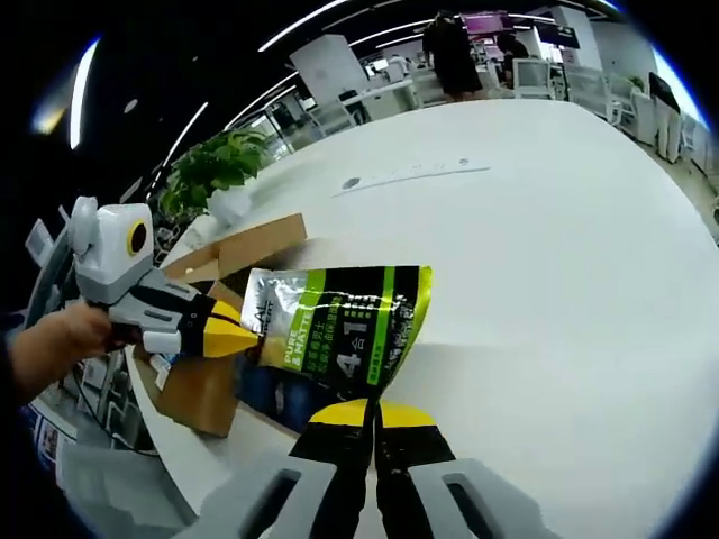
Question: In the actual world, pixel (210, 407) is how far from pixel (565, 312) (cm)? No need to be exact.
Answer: ~34 centimeters

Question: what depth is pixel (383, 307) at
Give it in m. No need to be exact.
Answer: The camera is 0.14 meters from pixel (383, 307).

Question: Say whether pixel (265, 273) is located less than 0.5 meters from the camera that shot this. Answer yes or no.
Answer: Yes

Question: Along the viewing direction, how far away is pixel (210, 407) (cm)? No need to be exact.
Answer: I'd say 18 centimeters.

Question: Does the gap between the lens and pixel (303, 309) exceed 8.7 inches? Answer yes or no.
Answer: No

